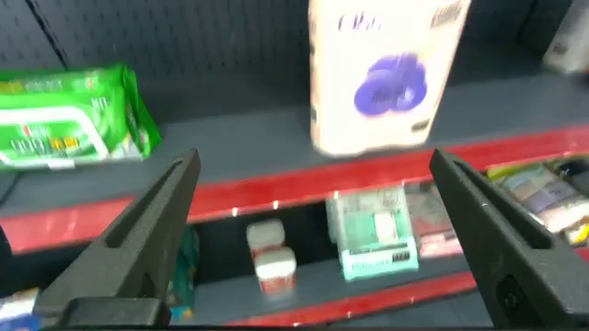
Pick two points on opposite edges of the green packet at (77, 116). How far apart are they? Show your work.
True span ≈ 10.4 cm
Edge pixels: (74, 71), (81, 163)
Span in pixels = √((81 - 74)² + (163 - 71)²) = 92 px
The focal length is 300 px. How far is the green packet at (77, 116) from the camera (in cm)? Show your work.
Depth = focal length × true span / span in pixels = 300 × 10.4 / 92 = 33.9 cm
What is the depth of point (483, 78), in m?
0.49
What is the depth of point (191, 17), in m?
0.51
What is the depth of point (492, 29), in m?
0.62
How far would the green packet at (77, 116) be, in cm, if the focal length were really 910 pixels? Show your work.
Depth = focal length × true span / span in pixels = 910 × 10.4 / 92 = 102.9 cm
